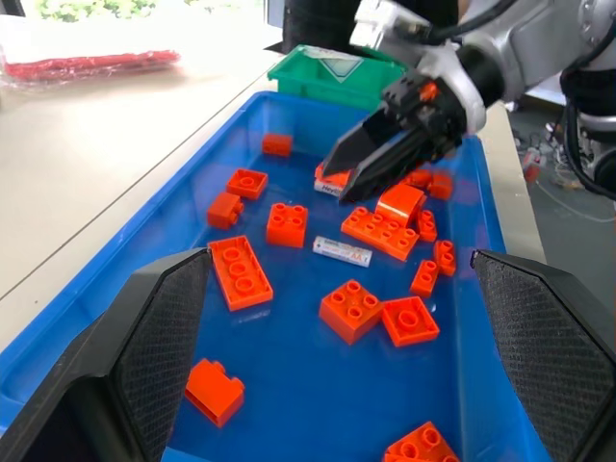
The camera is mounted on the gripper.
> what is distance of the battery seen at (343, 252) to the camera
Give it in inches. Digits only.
11.2
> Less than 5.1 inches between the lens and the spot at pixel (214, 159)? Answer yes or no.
No
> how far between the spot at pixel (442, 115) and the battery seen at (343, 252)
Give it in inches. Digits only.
4.6
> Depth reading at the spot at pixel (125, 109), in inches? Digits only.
18.2
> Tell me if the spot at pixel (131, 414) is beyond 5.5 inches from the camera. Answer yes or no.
No
